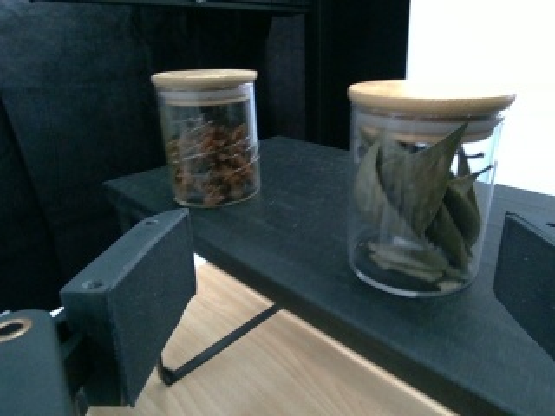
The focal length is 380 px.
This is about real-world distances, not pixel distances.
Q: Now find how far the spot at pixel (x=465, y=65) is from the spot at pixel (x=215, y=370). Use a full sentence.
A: Taking depth into account, the spot at pixel (x=215, y=370) and the spot at pixel (x=465, y=65) are 63.7 inches apart.
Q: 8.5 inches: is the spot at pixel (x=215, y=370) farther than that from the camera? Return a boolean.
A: true
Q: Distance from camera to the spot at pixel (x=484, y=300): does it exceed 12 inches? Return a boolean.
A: false
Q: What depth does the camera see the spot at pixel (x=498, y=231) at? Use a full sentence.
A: The camera sees the spot at pixel (x=498, y=231) at a depth of 8.2 inches.
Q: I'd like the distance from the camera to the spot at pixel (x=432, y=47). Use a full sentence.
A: The spot at pixel (x=432, y=47) appears at a camera distance of 62.4 inches.
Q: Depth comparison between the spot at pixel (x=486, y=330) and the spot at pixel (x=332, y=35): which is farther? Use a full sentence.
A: Depth comparison of the spot at pixel (x=486, y=330) and the spot at pixel (x=332, y=35): the farther is the spot at pixel (x=332, y=35).
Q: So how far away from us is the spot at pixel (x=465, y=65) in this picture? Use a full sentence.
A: The z-distance from the camera to the spot at pixel (x=465, y=65) is 60.2 inches.
